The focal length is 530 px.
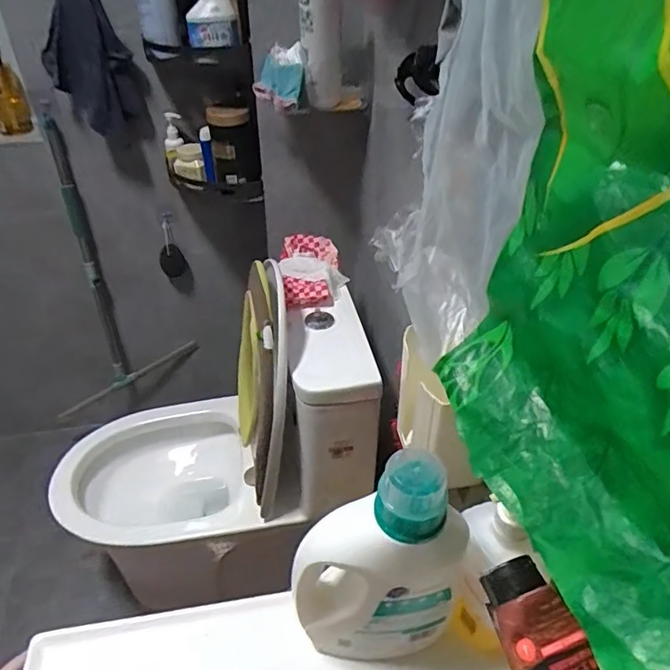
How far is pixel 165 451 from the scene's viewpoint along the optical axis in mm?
1295

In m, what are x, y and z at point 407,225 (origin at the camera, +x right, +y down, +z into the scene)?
(0.040, -0.060, 0.294)

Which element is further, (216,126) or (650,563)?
(216,126)

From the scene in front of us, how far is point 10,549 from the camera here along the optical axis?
141.2 cm

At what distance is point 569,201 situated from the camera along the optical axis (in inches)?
6.81

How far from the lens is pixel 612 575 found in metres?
0.153

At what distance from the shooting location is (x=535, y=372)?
0.194 metres

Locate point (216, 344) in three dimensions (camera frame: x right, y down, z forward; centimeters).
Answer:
(-35.9, 2.9, 161.4)

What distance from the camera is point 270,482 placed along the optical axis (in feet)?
3.325

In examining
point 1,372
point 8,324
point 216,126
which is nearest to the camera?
point 216,126

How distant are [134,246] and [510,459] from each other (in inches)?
54.73

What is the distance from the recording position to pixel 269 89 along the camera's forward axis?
986mm

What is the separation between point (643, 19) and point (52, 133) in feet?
4.165

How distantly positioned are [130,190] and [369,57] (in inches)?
24.22

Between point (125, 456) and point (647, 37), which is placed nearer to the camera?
point (647, 37)

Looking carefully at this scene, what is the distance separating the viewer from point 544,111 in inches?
7.01

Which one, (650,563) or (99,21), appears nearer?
(650,563)

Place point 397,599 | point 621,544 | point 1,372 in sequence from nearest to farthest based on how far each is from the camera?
point 621,544 < point 397,599 < point 1,372

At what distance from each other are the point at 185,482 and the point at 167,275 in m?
0.563

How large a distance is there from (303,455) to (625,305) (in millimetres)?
875

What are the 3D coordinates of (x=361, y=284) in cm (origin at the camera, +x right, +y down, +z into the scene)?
(6.0, -11.2, 118.1)

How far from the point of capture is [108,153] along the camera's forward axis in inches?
45.06

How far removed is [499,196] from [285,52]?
3.030 ft
